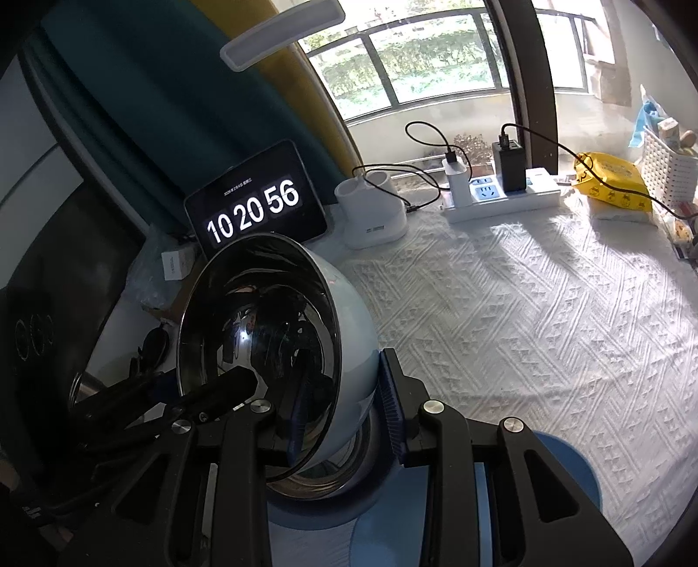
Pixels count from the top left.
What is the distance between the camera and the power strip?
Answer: approximately 12.4 inches
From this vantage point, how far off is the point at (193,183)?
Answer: approximately 18.8 inches
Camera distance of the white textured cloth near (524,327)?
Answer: approximately 8.9 inches
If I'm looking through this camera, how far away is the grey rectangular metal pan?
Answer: No grey rectangular metal pan in view, so I can't say.
